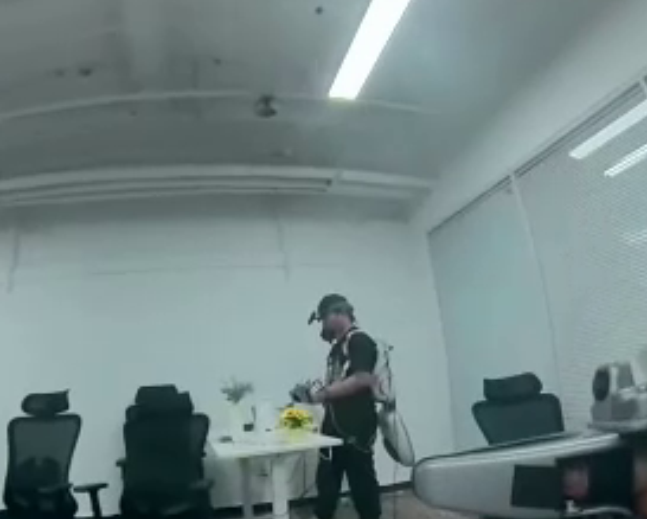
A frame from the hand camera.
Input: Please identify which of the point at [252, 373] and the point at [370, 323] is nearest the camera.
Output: The point at [252, 373].
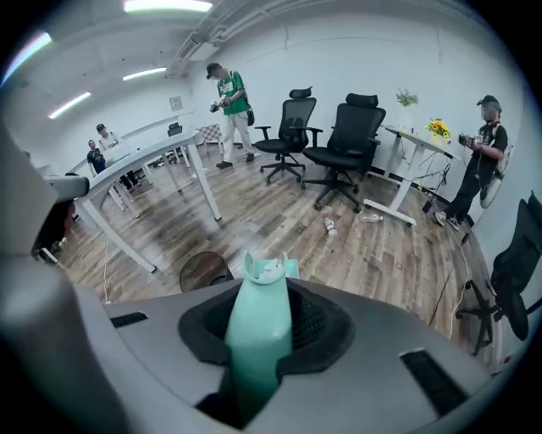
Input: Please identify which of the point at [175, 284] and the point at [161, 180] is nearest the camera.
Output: The point at [175, 284].
